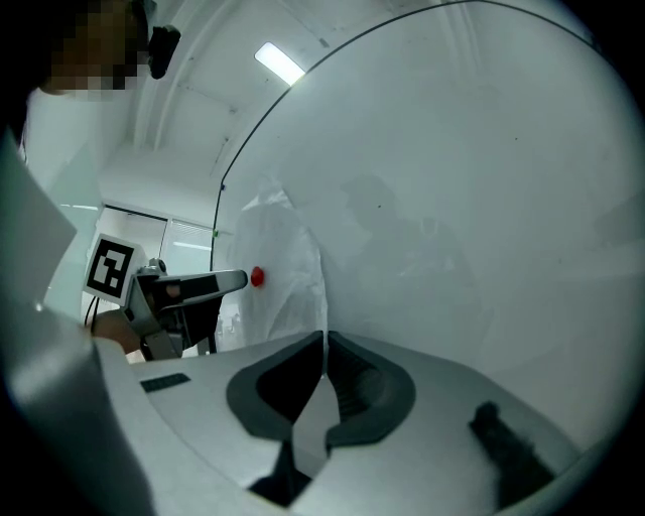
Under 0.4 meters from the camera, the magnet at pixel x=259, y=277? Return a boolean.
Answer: true
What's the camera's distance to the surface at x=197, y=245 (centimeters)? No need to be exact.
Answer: 162
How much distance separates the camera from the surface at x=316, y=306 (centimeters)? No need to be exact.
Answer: 14
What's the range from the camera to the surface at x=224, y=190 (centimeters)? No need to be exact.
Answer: 50
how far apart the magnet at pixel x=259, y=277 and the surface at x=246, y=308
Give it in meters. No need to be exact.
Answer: 0.08
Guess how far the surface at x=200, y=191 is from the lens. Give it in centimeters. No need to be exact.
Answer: 181
